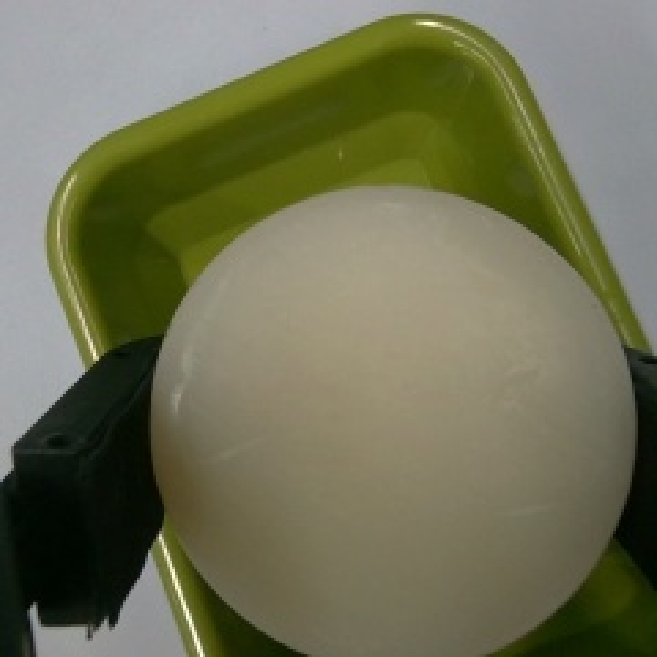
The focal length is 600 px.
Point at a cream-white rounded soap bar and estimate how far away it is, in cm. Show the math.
Pixel: (395, 409)
Edges: (151, 421), (633, 421)
Span in pixels = 633 - 151 = 482 px
Physical span ≈ 6.2 cm
Depth = focal length · physical span / span in pixels = 600 · 6.2 / 482 = 7.7 cm
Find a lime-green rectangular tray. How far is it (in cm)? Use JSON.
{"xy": [401, 105], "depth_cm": 11.7}
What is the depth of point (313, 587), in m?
0.07
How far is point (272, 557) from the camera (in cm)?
7.4
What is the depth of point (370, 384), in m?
0.07
